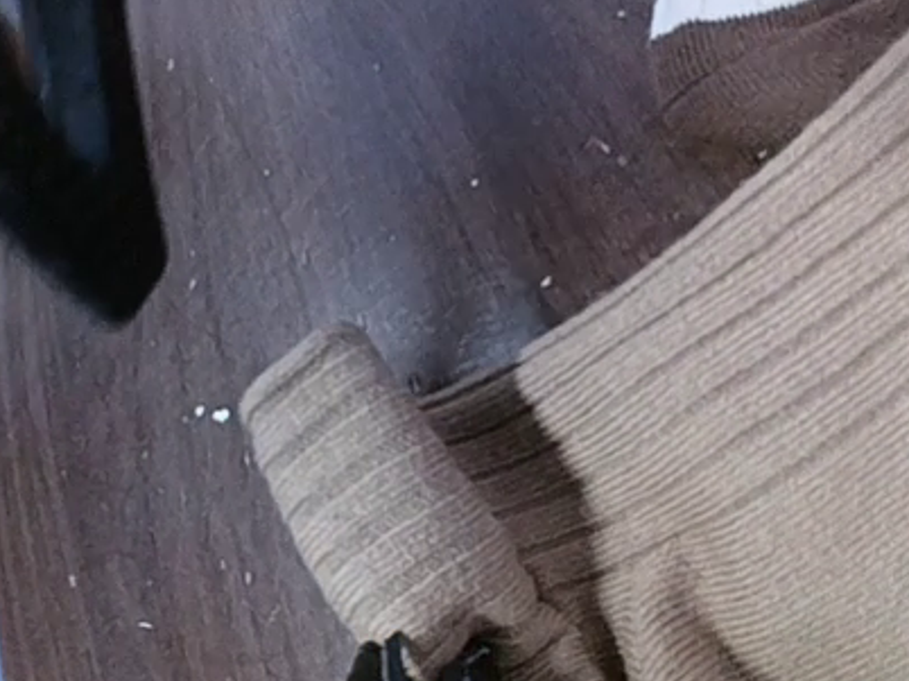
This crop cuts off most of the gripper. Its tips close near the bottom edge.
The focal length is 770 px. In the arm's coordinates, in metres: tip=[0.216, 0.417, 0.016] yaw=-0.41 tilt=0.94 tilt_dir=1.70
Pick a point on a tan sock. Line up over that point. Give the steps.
Tan sock: at (794, 503)
Going straight down, the gripper lands at: (475, 660)
Offset right in the image ≈ 0.048 m
Offset up in the image ≈ 0.020 m
Image right, in the arm's axes = (cos(yaw), sin(yaw)) = (cos(-0.41), sin(-0.41)) = (0.917, -0.399)
Image up, in the arm's axes = (-sin(yaw), cos(yaw)) = (0.399, 0.917)
Move = offset right × image right + offset up × image up = 0.048 × (0.917, -0.399) + 0.020 × (0.399, 0.917) = (0.052, -0.001) m
New position = tip + move = (0.216, 0.417) + (0.052, -0.001) = (0.268, 0.416) m
Distance to move = √(0.052² + (-0.001)²) = 0.052 m
Lined up before the move (within 0.02 m)? 0.052 ≥ 0.02, so no
